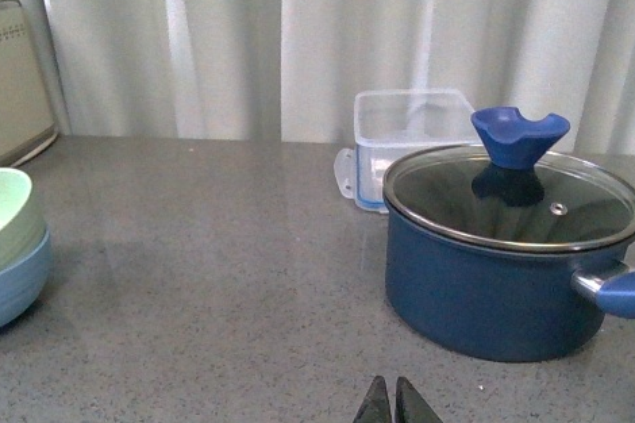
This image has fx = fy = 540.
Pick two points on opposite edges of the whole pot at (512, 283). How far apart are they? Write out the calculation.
Physical span: about 14.4 cm
Opposite edges: (562, 118), (578, 347)
Span in the image = sqrt((578 - 562)^2 + (347 - 118)^2) = 230 px
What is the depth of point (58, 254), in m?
0.464
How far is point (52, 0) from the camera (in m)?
0.652
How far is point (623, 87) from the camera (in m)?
0.673
